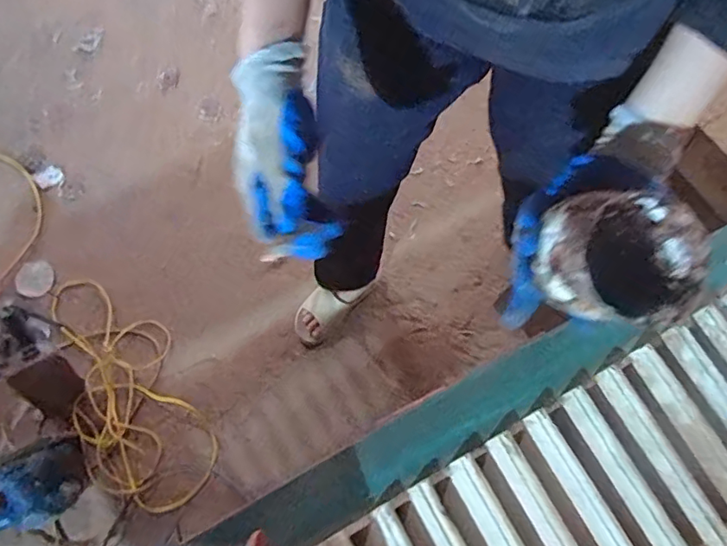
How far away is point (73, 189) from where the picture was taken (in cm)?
130.8

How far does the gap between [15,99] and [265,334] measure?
0.93m

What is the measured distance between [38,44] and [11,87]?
15.1 cm

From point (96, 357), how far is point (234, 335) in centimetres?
30.1

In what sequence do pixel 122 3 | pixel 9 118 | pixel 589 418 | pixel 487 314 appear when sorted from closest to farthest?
pixel 589 418
pixel 487 314
pixel 9 118
pixel 122 3

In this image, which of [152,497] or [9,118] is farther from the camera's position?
[9,118]

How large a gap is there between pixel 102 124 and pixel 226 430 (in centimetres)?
85.6

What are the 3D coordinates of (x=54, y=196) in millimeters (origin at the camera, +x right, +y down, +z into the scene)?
(-752, -184, 1300)

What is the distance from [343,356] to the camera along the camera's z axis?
1.19 meters

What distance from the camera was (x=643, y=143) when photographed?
0.40m

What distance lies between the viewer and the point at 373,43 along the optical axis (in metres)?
0.57

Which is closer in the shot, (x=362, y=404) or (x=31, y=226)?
(x=362, y=404)

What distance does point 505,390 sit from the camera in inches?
18.71

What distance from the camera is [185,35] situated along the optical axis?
1.51 metres

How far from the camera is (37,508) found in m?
1.01

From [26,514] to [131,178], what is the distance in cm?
77.7

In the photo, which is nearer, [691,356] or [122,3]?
[691,356]

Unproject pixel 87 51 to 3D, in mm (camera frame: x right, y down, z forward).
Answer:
(-751, -600, 1471)

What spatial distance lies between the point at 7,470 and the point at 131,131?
842mm

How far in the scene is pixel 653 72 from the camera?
39.7 centimetres

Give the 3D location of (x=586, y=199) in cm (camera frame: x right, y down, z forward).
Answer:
(15.1, -4.9, 36.1)

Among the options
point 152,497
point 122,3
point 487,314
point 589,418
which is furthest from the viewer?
point 122,3

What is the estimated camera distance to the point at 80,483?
105.9 cm
